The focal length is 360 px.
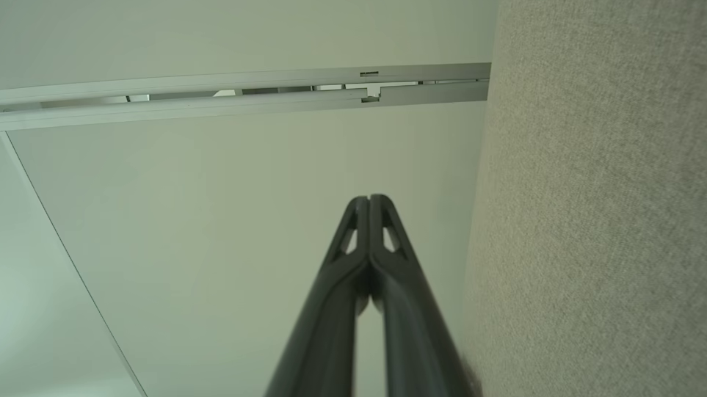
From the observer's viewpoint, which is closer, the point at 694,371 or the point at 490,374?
the point at 694,371

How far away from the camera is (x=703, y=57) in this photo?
0.116m

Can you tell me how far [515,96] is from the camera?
0.252m

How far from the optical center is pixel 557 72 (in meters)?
0.200

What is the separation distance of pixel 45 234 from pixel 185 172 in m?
0.341

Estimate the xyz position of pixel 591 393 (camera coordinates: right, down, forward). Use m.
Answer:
(0.125, 0.103, 0.191)

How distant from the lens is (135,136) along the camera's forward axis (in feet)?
2.018

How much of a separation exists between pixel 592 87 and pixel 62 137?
0.764 m

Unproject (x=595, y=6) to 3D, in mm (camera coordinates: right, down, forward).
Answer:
(116, -92, 164)

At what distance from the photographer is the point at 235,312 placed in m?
0.820

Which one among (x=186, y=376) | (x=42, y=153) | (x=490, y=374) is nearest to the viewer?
(x=490, y=374)

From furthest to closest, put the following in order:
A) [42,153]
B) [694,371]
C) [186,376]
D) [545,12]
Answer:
[186,376]
[42,153]
[545,12]
[694,371]

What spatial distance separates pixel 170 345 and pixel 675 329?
3.165ft

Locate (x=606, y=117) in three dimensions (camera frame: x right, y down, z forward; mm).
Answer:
(118, -38, 163)

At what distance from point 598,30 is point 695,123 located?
0.067m

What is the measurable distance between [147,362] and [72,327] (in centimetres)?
18.9

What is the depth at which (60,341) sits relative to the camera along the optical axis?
86.9 cm

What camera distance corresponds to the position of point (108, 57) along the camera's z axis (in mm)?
554

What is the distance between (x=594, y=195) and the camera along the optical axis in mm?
176

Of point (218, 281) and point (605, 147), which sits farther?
point (218, 281)

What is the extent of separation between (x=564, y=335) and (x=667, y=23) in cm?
16.8

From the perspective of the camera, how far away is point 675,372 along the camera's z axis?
140mm

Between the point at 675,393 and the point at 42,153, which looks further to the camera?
the point at 42,153
